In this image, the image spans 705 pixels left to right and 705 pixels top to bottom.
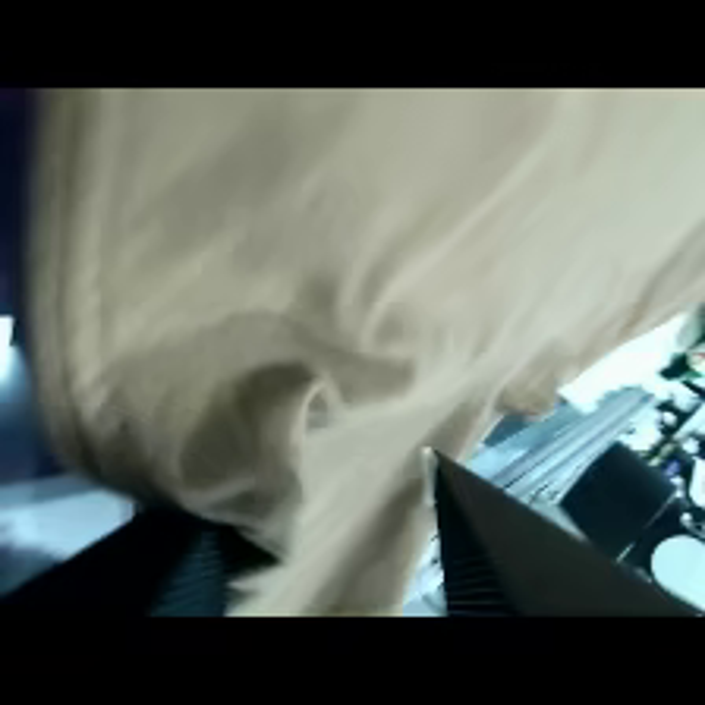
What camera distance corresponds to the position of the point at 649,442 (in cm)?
72.5

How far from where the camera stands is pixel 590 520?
685 mm

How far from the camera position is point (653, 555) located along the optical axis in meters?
0.666

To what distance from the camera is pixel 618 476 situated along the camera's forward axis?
679 mm

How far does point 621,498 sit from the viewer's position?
675mm
